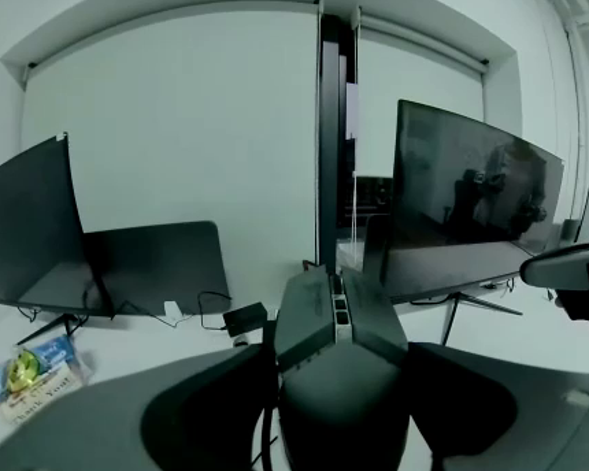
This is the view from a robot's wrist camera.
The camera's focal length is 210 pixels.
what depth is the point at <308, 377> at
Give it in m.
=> Depth: 0.077m.
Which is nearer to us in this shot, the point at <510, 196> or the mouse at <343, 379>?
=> The mouse at <343, 379> is the nearer one.
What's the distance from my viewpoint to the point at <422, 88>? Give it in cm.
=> 64.7cm.
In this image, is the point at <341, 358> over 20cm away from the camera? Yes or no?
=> No.
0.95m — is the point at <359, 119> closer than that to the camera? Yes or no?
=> Yes.
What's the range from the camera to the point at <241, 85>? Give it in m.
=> 0.568m from the camera.
